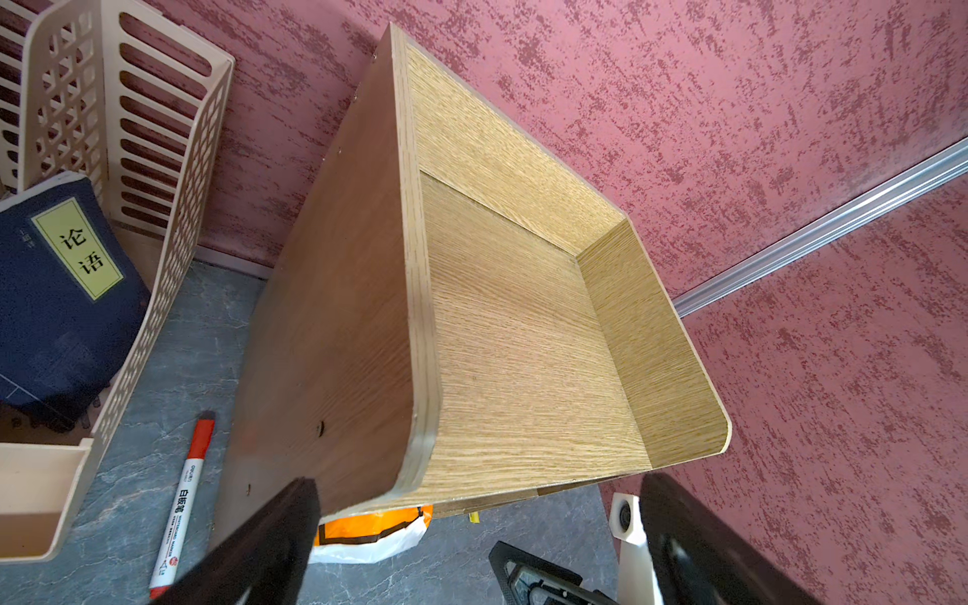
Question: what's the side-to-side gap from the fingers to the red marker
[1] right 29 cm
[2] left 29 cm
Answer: [2]

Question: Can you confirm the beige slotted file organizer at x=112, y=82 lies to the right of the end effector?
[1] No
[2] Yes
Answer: [1]

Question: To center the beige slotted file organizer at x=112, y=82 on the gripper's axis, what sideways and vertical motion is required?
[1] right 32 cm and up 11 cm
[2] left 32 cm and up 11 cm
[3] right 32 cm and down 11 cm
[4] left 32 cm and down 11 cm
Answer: [2]

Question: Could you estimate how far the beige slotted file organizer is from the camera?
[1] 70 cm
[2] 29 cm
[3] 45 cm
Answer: [2]

